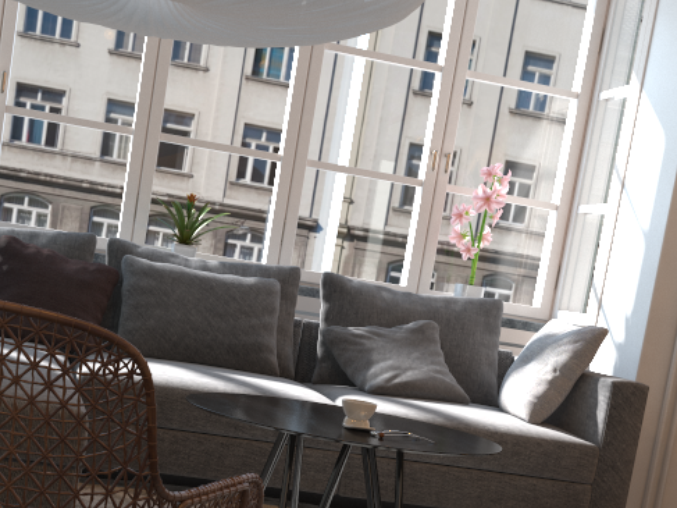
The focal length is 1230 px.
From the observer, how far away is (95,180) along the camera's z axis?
197 ft

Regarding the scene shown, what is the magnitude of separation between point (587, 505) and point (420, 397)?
0.77 metres

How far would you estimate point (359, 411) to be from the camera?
10.2 ft

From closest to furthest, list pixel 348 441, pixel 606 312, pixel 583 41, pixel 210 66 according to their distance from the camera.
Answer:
pixel 348 441, pixel 606 312, pixel 583 41, pixel 210 66

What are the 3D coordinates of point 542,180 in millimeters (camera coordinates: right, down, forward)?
(8817, -3080, 55153)

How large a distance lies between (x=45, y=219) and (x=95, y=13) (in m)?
58.1

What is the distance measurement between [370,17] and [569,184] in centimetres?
304

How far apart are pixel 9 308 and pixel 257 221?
5742 centimetres

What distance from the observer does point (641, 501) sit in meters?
5.21

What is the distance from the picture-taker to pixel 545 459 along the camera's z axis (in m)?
4.47

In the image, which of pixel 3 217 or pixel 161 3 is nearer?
pixel 161 3

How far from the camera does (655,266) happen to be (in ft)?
17.2

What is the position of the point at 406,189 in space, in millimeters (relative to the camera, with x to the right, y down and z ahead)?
(2994, -2761, 56102)

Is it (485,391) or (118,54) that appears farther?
(118,54)

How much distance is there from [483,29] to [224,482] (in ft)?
181

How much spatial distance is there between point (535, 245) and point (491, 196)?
49778 mm

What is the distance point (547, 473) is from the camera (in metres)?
4.48

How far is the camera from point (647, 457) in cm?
521

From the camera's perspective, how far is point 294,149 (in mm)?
5797

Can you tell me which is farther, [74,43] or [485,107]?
[74,43]

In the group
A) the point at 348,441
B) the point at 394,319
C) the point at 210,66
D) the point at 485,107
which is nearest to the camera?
the point at 348,441

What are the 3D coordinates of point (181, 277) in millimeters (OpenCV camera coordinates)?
(-627, 94, 4920)

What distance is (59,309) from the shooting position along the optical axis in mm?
4684
